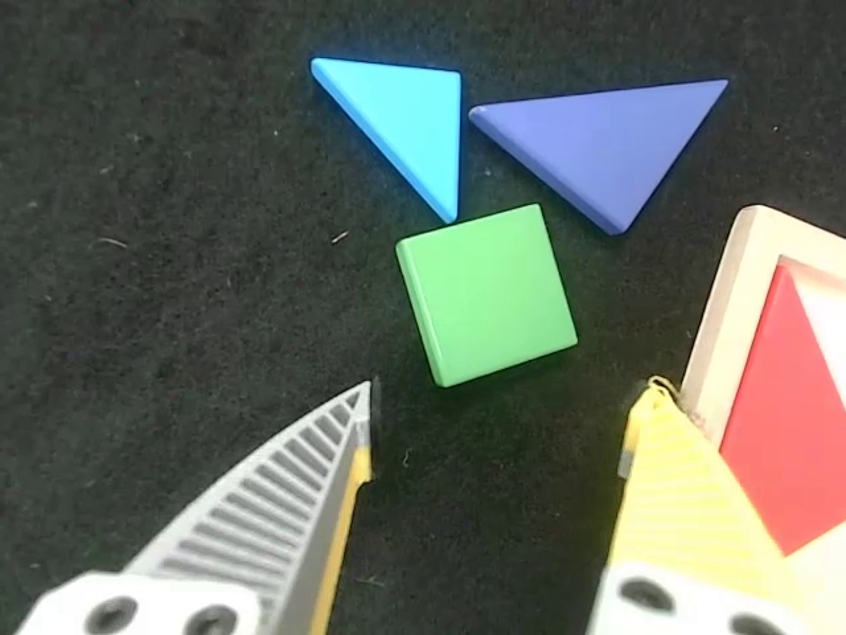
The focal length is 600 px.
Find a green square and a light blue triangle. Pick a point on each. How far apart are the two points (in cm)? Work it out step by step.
Green square: at (488, 295), depth ~ 13.9 cm
Light blue triangle: at (403, 118), depth ~ 13.6 cm
Difference in the image plane ~ 4.4 cm
Depth difference = 13.9 - 13.6 = 0.3 cm
Distance = sqrt(difference in the image plane**2 + depth difference**2) = sqrt(4.4**2 + 0.3**2) = 4.4 cm
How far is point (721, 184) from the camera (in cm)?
15.7
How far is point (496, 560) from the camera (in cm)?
14.8
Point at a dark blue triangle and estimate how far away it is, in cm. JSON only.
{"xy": [602, 139], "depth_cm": 14.4}
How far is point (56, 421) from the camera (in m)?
0.132
